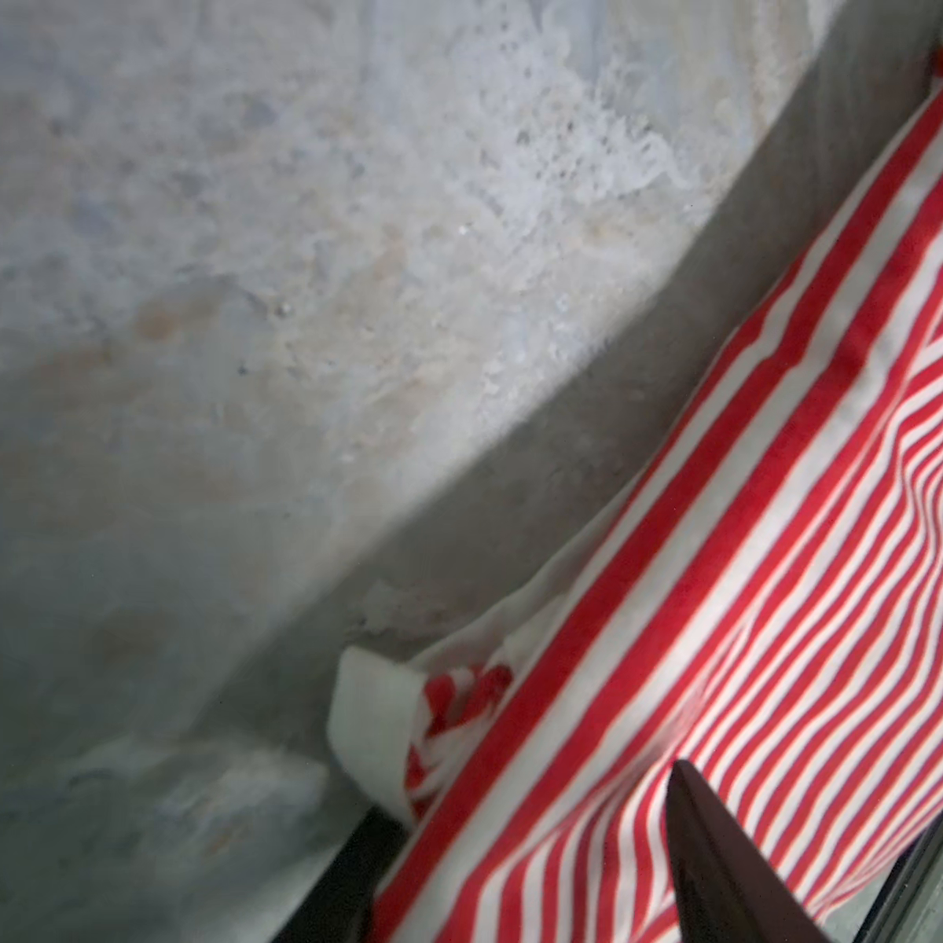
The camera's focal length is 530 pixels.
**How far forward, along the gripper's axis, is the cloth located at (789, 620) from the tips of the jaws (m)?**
0.032

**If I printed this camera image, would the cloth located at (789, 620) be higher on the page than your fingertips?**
yes

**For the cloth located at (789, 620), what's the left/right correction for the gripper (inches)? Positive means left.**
-2.2

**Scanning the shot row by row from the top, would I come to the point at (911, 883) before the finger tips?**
no

